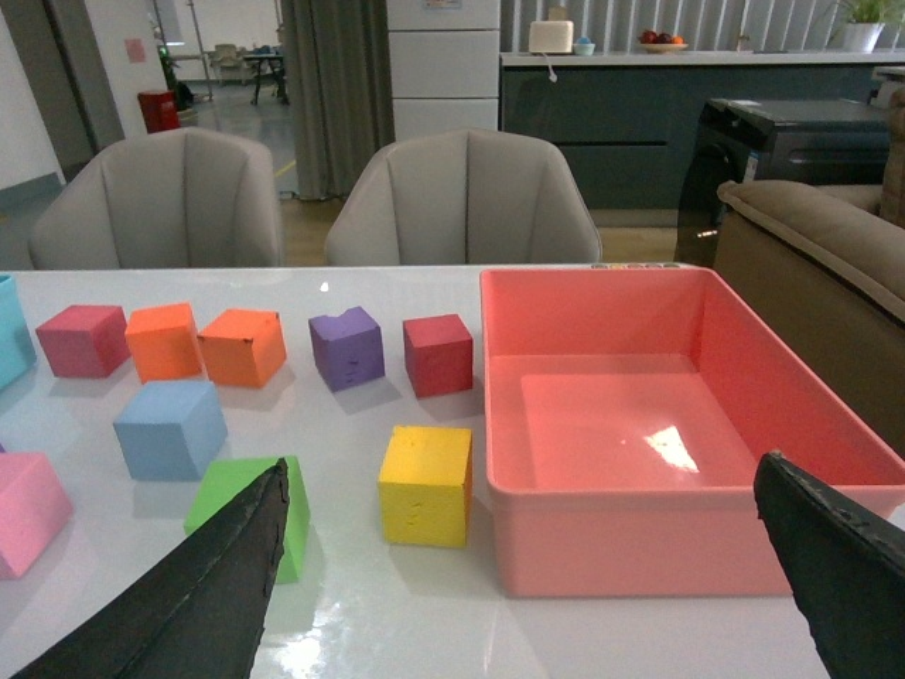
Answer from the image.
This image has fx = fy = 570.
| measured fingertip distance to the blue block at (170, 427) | 16.3 inches. |
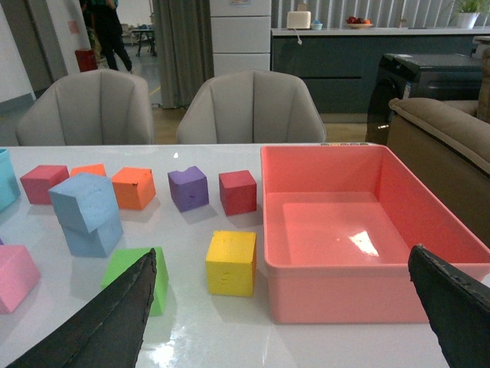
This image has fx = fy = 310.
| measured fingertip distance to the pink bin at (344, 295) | 10.8 inches. |
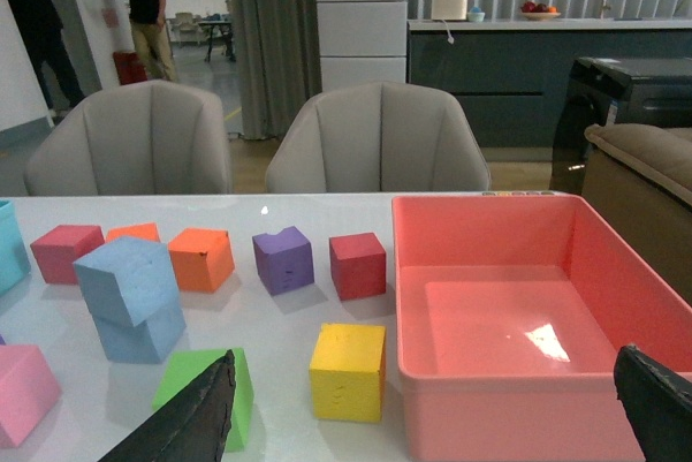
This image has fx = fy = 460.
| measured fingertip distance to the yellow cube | 11.4 inches. |
